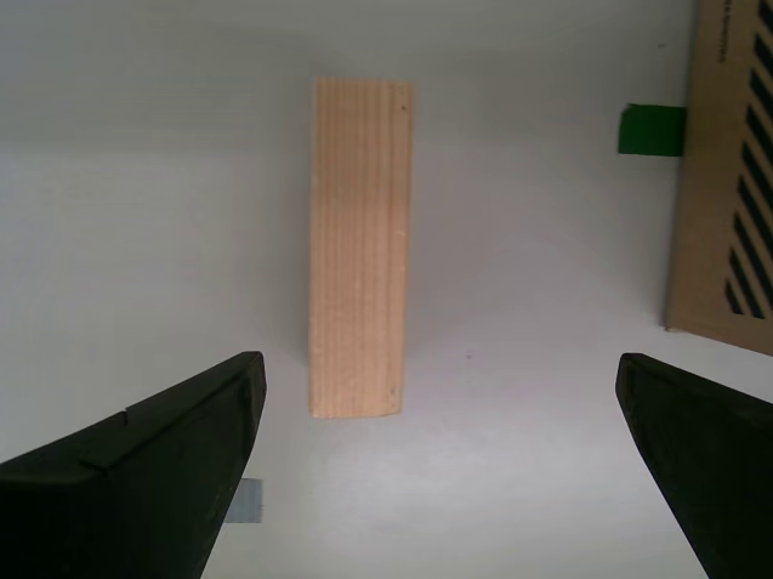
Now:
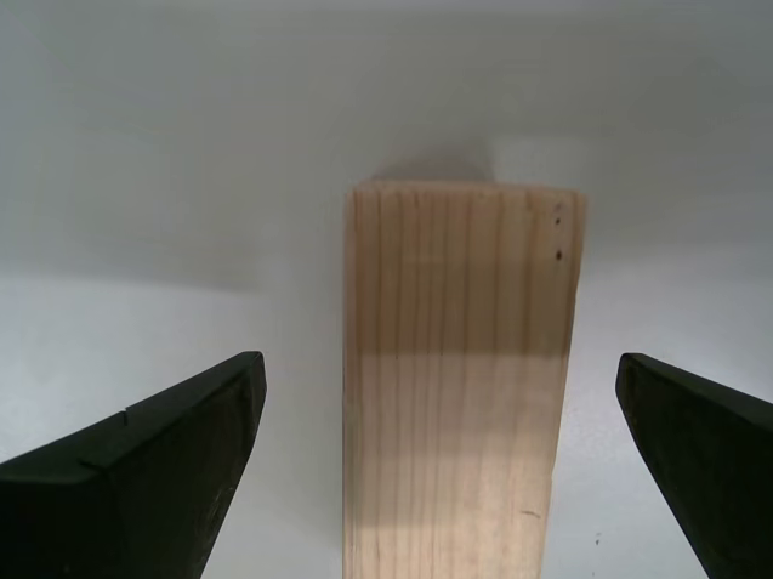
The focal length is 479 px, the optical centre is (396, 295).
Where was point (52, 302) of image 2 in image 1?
[119, 194]
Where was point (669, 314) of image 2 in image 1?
[495, 206]
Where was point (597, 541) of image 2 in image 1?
[467, 358]
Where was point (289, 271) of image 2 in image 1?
[272, 176]
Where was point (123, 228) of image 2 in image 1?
[170, 148]
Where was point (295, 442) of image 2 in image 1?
[273, 288]
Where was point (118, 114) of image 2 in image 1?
[172, 81]
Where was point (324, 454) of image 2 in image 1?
[291, 296]
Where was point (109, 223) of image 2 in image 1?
[162, 145]
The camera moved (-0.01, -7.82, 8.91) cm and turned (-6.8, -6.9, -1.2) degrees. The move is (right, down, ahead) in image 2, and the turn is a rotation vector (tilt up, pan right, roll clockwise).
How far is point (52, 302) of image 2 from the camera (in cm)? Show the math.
In image 1: (119, 194)
Lens distortion: small
With the camera's turn undone = (119, 194) rotated by (6.8, 6.9, 1.2) degrees = (187, 136)
Shift in y = 136 - 302 = -166 px
Pixels from centre = 136 - 295 = -159 px
Depth = (focal length × move down - pixels from centre × move ahead) / shift = (479 × (-7.82) - (-159) × 8.91) / (-166) = (-3745.78 - (-1416.69)) / (-166) = -2329.09 / (-166) = 14.0 cm
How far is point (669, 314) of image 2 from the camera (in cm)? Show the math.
In image 1: (495, 206)
Lens distortion: small
With the camera's turn undone = (495, 206) rotated by (6.8, 6.9, 1.2) degrees = (564, 144)
Shift in y = 144 - 314 = -170 px
Pixels from centre = 144 - 295 = -151 px
Depth = (focal length × move down - pixels from centre × move ahead) / shift = (479 × (-7.82) - (-151) × 8.91) / (-170) = (-3745.78 - (-1345.41)) / (-170) = -2400.37 / (-170) = 14.1 cm
